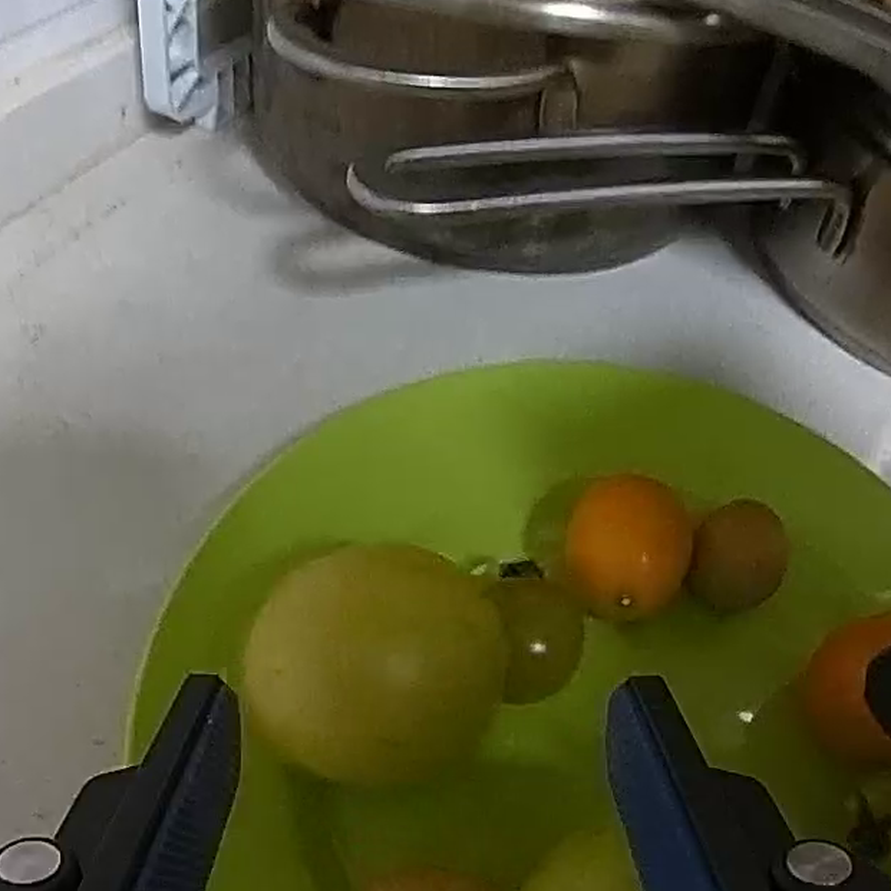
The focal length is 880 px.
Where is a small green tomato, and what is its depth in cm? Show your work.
Position in the image: (541, 636)
Edges: (533, 575), (548, 696)
Size in pixels = sqrt((548 - 533)**2 + (696 - 575)**2) = 122 px
True size ~ 2.7 cm
Distance = focal length * true size / size in pixels = 880 * 2.7 / 122 = 19.5 cm
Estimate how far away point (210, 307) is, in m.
0.278
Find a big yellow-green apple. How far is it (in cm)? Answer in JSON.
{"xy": [370, 663], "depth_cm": 15.5}
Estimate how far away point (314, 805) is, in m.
0.176
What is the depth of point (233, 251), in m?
0.296
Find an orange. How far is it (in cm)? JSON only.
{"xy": [627, 543], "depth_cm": 19.7}
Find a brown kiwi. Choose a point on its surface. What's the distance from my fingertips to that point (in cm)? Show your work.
Where the fingertips would meet: at (422, 698), depth ~ 13.1 cm
Brown kiwi: at (736, 555), depth ~ 20.5 cm
Forward = object depth - fingertip depth = 20.5 - 13.1 = 7.4 cm
Right of the fingertips ~ 7.6 cm
Down from the fingertips ~ -1.3 cm
Straight-line distance = sqrt(forward**2 + right**2 + down**2) = sqrt(7.4**2 + 7.6**2 + (-1.3)**2) = 10.7 cm
